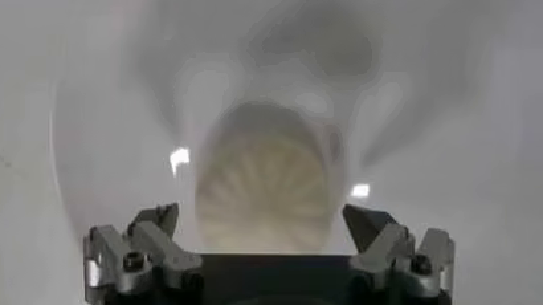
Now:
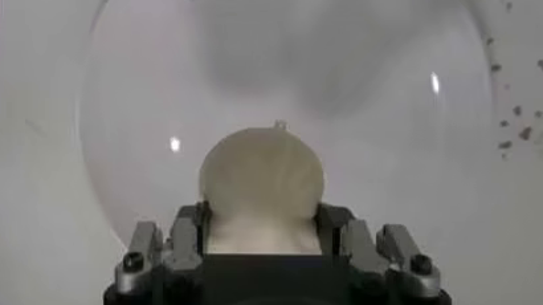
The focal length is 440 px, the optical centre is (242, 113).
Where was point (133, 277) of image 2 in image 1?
on the gripper
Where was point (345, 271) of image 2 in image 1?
on the gripper
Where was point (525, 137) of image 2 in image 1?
out of view
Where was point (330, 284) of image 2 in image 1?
on the gripper
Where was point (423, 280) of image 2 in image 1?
on the gripper
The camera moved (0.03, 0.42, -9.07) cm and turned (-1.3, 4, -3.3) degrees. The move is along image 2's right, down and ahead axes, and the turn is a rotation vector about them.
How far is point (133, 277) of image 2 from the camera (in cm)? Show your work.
Match in image 1: it moves with the camera, so can't triangulate
Estimated depth ≈ 14.3 cm
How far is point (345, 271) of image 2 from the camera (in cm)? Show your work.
Match in image 1: it moves with the camera, so can't triangulate
Estimated depth ≈ 15.7 cm
